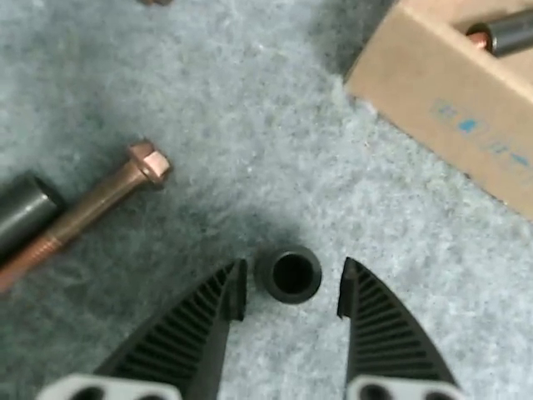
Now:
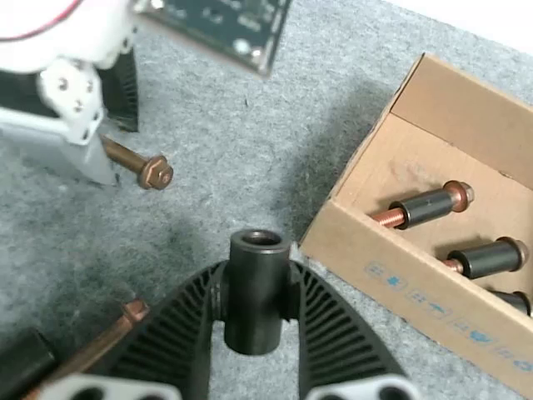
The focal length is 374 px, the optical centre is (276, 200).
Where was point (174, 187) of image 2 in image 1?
[182, 2]
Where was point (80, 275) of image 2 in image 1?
[75, 112]
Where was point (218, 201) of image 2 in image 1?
[240, 21]
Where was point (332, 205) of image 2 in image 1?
[402, 12]
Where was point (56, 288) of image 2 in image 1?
[49, 128]
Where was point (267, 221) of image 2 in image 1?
[304, 49]
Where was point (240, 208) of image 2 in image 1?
[269, 32]
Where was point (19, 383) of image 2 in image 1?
[17, 232]
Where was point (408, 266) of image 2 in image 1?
[497, 103]
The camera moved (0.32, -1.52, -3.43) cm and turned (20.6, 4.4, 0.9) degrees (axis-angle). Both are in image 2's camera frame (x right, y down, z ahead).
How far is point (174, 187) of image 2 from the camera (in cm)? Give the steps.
Same point in image 1: (182, 2)
Lens distortion: small
With the camera's turn undone = (182, 2) rotated by (-20.6, -4.4, -0.9) degrees = (161, 151)
Shift in y = 151 − 187 = -36 px
Pixels from centre = 151 − 200 = -49 px
Depth = (focal length × move down − pixels from centre × move ahead) / shift = (374 × (-1.52) − (-49) × (-3.43)) / (-36) = (-568.48 − 168.07) / (-36) = -736.55 / (-36) = 20.5 cm
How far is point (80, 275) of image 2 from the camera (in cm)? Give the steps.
Same point in image 1: (75, 112)
Lens distortion: small
With the camera's turn undone = (75, 112) rotated by (-20.6, -4.4, -0.9) degrees = (40, 251)
Shift in x = 40 − 80 = -40 px
Pixels from centre = 40 − 276 = -236 px
Depth = (focal length × move right − pixels from centre × move ahead) / shift = (374 × 0.32 − (-236) × (-3.43)) / (-40) = (119.68 − 809.48) / (-40) = -689.8 / (-40) = 17.2 cm
